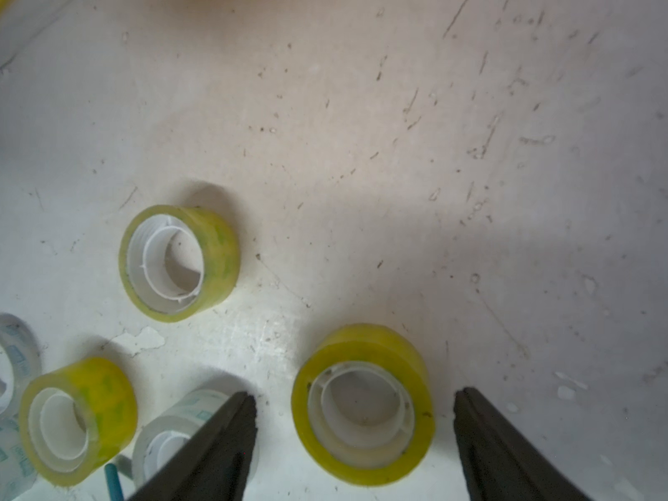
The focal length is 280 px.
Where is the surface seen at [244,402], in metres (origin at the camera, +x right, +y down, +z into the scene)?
(-0.028, 0.045, 0.093)

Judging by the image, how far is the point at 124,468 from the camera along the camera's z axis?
0.149 meters

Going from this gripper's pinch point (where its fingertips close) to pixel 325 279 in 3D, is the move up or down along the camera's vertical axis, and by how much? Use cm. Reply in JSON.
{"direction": "up", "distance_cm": 3.8}

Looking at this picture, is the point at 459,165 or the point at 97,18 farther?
the point at 97,18

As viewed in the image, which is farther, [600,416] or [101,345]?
[101,345]

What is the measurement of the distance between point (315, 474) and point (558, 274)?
0.121m

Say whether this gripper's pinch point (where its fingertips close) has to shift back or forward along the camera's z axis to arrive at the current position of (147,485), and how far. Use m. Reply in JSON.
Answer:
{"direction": "back", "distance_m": 0.031}

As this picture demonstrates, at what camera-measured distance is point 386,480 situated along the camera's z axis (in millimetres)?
97

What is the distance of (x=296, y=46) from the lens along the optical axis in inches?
4.36

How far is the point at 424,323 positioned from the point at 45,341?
0.193m

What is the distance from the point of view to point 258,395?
0.126m

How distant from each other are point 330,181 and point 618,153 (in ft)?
0.320

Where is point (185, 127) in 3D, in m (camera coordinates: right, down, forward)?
(-0.064, -0.050, 0.127)

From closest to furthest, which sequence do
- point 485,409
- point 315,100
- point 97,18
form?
point 485,409 → point 315,100 → point 97,18

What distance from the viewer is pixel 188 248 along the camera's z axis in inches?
5.11

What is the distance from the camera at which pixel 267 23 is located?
0.372 ft

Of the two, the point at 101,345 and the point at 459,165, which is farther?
the point at 101,345

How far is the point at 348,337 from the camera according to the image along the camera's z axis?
0.101 metres

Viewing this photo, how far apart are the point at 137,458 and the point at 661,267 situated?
8.00 inches

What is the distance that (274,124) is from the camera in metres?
0.116

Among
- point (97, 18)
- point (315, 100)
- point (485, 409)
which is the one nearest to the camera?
point (485, 409)

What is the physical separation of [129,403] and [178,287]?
0.062 meters

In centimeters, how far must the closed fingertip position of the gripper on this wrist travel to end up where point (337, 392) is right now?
2.2

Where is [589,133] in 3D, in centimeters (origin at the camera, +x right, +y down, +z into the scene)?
(8.5, -3.6, 8.7)

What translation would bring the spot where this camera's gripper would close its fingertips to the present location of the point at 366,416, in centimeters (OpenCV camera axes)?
(0.6, 1.3, 1.8)

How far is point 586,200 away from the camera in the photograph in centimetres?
8.8

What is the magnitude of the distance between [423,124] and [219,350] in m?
0.123
